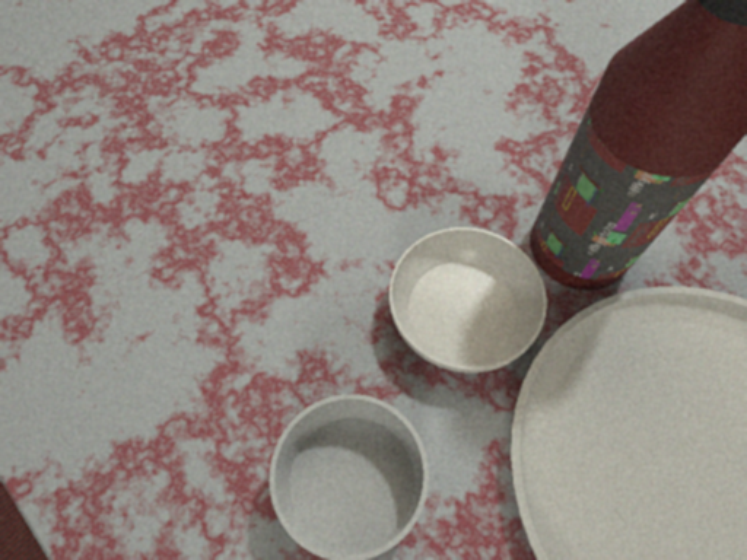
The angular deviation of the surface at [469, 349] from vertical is 90°.
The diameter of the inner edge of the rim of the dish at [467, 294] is 7.8 centimeters.
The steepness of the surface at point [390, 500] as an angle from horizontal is 0°.
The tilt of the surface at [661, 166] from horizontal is 90°.
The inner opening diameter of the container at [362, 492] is 6.5 centimeters.
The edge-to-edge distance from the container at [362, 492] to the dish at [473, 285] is 3.2 centimeters.
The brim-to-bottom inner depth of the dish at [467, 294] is 2.0 centimeters.
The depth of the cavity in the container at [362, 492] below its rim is 2.8 centimeters.
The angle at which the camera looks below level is 64°.
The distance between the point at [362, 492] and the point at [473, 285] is 12.5 centimeters.
